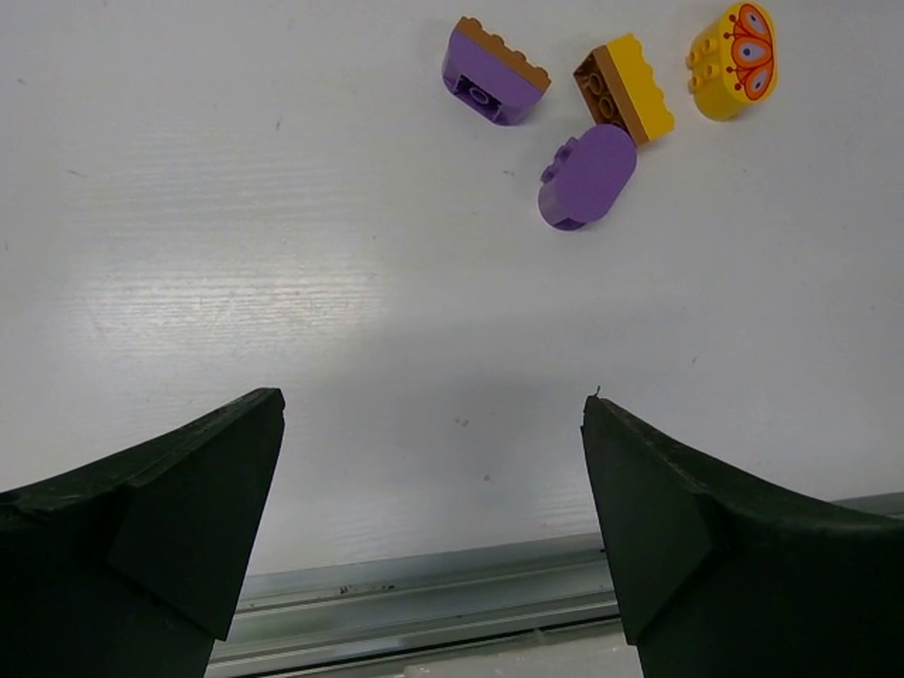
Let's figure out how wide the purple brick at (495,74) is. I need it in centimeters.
4.1 centimeters
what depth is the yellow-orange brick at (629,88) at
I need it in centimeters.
Depth: 33.1 centimeters.
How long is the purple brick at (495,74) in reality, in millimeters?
Somewhere around 60 millimeters.
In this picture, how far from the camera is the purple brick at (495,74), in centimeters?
I'd say 31.8 centimeters.
